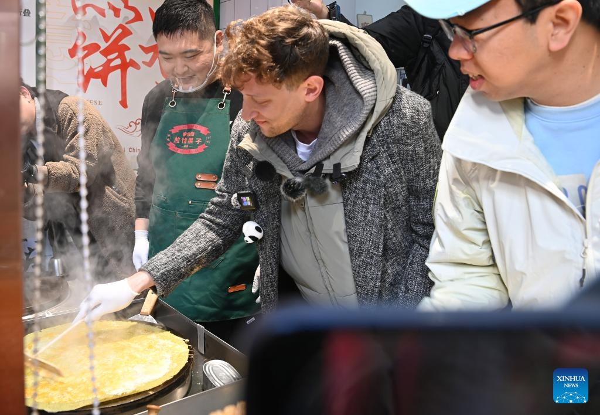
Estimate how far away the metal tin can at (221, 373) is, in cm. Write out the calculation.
Edge pixels: (202, 376), (241, 376)
Actual span: about 11.2 cm
Span in pixels = 241 - 202 = 39 px
Focal length: about 480 px
Depth = focal length * actual span / span in pixels = 480 * 11.2 / 39 = 137.8 cm
